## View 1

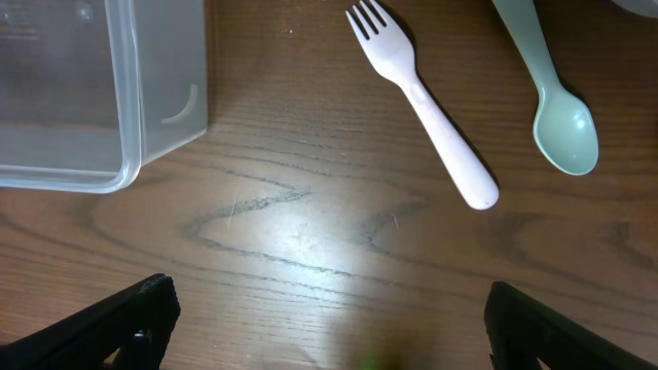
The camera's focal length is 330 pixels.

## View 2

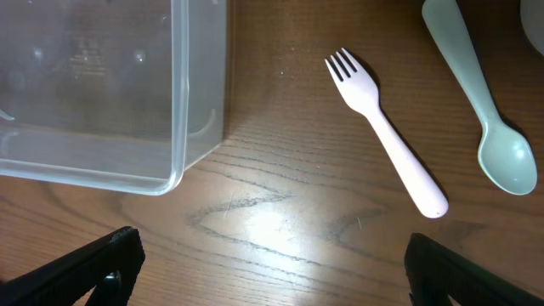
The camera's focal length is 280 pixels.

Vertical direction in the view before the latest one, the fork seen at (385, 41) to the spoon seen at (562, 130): down.
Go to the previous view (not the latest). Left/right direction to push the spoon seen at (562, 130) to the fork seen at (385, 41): left.
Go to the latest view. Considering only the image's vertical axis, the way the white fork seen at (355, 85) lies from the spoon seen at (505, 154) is up.
